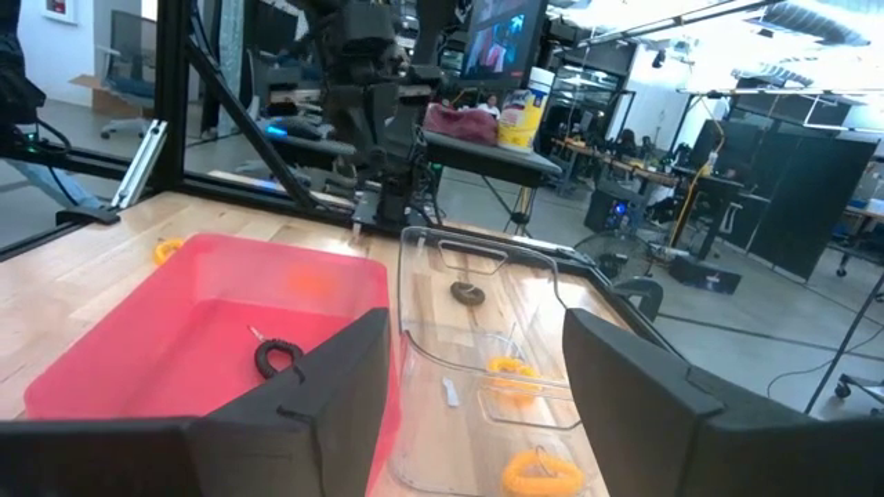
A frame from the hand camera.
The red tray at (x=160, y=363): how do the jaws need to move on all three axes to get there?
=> Left 9.1 inches, down 5.9 inches, forward 7.8 inches.
